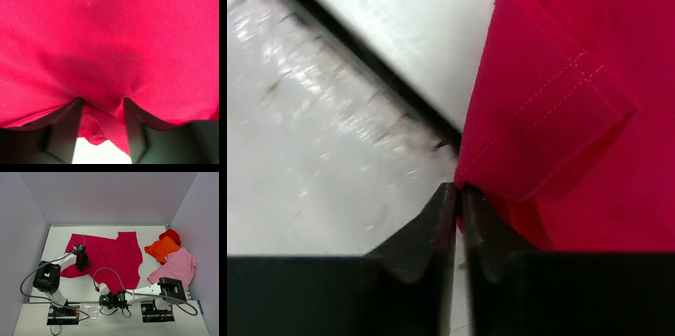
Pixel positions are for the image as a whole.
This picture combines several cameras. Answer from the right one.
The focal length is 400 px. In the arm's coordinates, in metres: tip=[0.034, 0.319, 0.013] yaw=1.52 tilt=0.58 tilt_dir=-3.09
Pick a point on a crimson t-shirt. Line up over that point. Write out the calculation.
Crimson t-shirt: pixel (663, 48)
Where the gripper would land: (460, 183)
Error right in the picture: about 0.072 m
Error up in the picture: about 0.052 m
Picture right, in the arm's axes = (cos(yaw), sin(yaw)) = (cos(1.52), sin(1.52)) = (0.051, 0.999)
Picture up, in the arm's axes = (-sin(yaw), cos(yaw)) = (-0.999, 0.051)
Move = error right * picture right + error up * picture up = 0.072 * (0.051, 0.999) + 0.052 * (-0.999, 0.051) = (-0.048, 0.075) m
Target = tip + move = (0.034, 0.319) + (-0.048, 0.075) = (-0.014, 0.394) m
Distance to move = sqrt((-0.048)^2 + 0.075^2) = 0.089 m
Lined up to begin with (within 0.02 m)? 0.089 >= 0.02, so no
